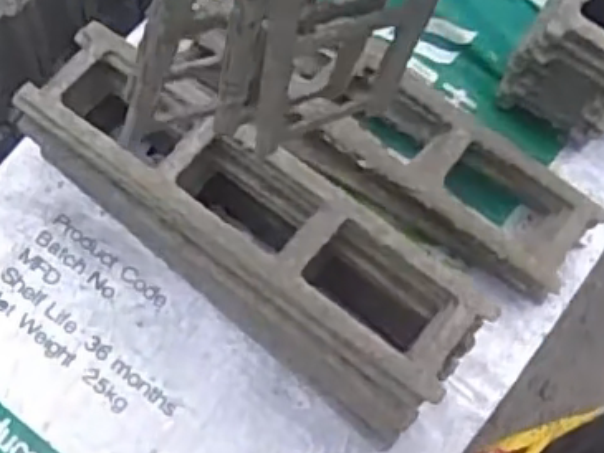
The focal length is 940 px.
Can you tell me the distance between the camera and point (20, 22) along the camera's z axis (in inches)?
49.54

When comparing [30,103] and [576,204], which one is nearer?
[30,103]

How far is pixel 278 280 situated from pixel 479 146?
243 mm

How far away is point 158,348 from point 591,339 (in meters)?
1.00

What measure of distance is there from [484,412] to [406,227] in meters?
0.17

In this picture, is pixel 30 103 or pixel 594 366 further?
pixel 594 366

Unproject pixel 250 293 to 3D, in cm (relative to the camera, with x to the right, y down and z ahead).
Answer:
(-3.8, 5.0, 69.4)

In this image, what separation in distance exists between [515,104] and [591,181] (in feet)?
0.32

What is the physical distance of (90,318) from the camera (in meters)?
0.78

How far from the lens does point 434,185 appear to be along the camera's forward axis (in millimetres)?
784

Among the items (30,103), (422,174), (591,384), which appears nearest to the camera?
(30,103)

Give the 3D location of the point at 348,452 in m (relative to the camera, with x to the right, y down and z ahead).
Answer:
(0.037, 0.181, 0.757)

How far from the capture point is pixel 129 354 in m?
0.78

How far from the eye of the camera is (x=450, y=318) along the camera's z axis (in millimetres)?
671

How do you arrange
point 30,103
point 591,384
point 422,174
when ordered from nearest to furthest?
point 30,103, point 422,174, point 591,384

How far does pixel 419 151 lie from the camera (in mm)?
824

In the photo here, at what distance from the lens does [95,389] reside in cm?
76.5

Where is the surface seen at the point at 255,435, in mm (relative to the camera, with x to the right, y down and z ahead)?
(-37, 169, 758)

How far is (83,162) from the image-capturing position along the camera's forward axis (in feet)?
2.37

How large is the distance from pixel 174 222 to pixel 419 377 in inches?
8.32

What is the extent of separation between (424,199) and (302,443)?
223 mm

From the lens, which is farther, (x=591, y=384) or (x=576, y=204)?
(x=591, y=384)

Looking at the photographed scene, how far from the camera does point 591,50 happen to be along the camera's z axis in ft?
2.58
